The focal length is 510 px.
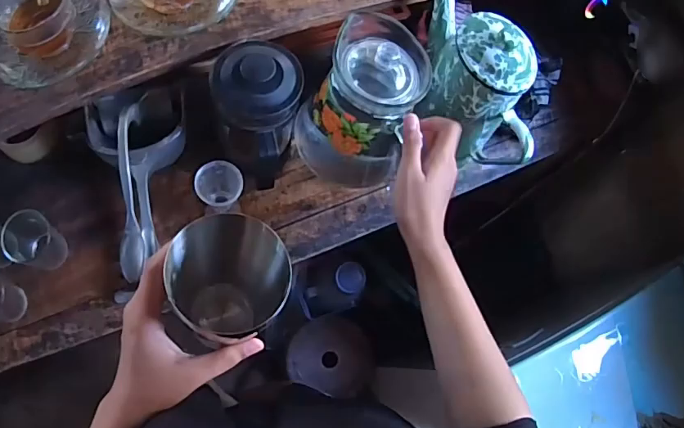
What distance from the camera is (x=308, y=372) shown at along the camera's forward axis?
122.8 centimetres

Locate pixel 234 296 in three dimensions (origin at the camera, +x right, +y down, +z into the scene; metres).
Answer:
(-0.097, 0.076, 0.449)

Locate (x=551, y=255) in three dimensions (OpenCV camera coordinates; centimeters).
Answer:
(54.1, 9.6, 120.4)

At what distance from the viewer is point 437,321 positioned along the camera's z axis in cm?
45.2

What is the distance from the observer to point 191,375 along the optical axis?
341 millimetres

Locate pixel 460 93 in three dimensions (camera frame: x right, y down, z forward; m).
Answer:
(0.131, -0.127, 0.520)

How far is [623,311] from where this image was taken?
702 millimetres

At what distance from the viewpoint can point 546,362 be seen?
654mm

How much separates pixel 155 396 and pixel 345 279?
776 mm

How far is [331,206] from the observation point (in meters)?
0.615

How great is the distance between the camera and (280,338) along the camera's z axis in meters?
1.194

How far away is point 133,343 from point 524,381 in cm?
52.5

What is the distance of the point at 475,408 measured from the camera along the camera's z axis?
415 mm

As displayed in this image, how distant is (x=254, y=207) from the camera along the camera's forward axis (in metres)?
0.594
